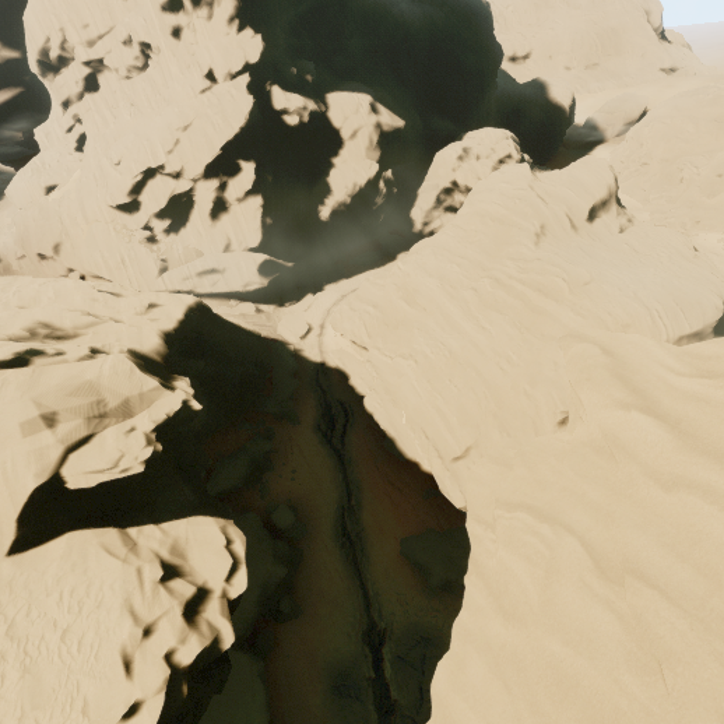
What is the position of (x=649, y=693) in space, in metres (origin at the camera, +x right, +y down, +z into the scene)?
(4.30, 4.95, 6.53)

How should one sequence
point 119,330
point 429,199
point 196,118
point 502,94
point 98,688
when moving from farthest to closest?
point 502,94
point 429,199
point 196,118
point 119,330
point 98,688

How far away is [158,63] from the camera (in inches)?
2034

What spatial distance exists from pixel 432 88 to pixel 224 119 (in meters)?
33.1

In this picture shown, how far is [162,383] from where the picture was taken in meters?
20.7

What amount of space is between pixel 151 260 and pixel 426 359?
112 feet

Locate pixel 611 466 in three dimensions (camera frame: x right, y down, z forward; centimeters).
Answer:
(509, 211, 888)

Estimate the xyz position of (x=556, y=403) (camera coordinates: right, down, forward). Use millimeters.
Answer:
(11906, 2490, 26672)

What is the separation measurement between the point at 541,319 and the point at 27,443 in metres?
27.5

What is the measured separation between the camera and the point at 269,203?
48.6 meters

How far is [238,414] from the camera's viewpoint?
115 ft

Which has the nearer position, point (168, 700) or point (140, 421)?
point (168, 700)

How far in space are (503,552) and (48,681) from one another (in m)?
11.4

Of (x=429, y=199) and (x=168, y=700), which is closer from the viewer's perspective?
(x=168, y=700)

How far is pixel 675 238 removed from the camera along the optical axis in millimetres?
35174

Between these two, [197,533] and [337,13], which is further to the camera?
[337,13]

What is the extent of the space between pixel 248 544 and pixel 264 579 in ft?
8.61

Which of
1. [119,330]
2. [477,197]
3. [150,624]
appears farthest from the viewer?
[477,197]

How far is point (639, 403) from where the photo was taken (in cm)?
867

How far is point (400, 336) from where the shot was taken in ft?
115

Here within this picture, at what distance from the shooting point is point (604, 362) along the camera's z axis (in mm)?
9595

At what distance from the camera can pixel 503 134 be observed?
55047mm

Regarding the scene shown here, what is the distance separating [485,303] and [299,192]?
1148 inches
